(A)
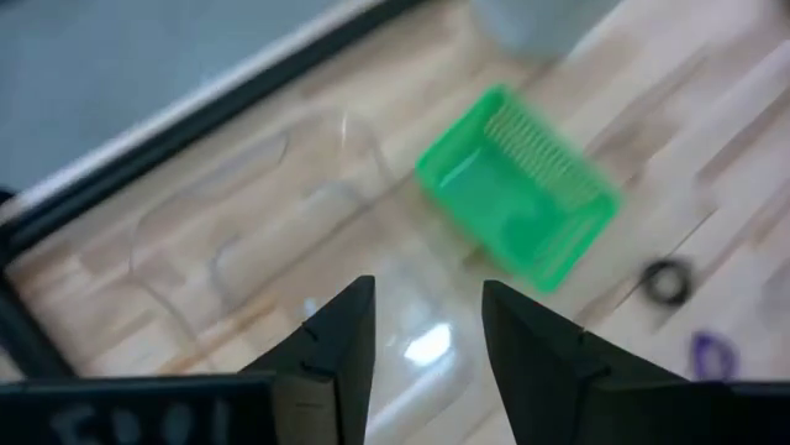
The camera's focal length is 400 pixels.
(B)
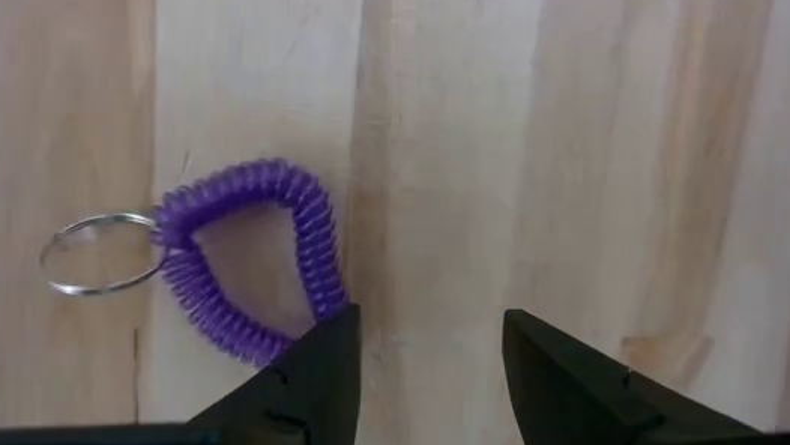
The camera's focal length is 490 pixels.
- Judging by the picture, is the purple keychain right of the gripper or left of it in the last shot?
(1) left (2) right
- 1
